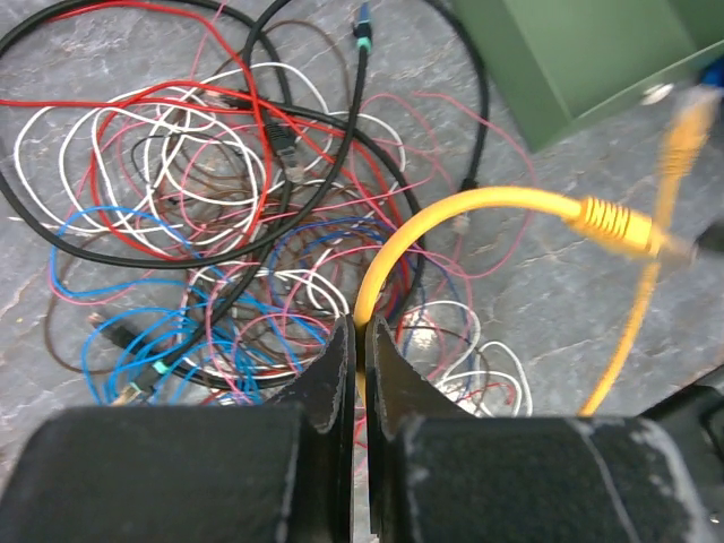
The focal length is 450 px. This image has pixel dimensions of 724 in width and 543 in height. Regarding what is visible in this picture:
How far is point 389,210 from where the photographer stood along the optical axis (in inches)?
12.93

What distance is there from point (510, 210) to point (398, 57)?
151mm

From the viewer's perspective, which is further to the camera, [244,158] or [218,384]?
[244,158]

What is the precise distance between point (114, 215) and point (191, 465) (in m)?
0.328

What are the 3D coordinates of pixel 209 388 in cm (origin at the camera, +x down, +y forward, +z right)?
(7.9, 30.4, -10.9)

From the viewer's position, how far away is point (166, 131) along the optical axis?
32.0 centimetres

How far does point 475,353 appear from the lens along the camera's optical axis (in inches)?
12.89

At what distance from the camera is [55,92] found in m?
0.319

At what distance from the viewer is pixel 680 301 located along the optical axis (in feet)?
1.151

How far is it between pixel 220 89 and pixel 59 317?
0.626 ft

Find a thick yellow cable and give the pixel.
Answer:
[475,203]

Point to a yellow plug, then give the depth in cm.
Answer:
(618, 222), 13.4 cm

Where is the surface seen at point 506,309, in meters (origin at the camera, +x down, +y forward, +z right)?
(0.027, 0.335, 0.104)

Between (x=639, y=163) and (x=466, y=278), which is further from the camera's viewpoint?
(x=639, y=163)

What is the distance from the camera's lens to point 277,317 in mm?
311

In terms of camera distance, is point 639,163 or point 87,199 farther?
point 639,163

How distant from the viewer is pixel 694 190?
36.4 cm

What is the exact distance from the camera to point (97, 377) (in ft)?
0.982

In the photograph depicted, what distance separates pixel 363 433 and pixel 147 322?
268 millimetres
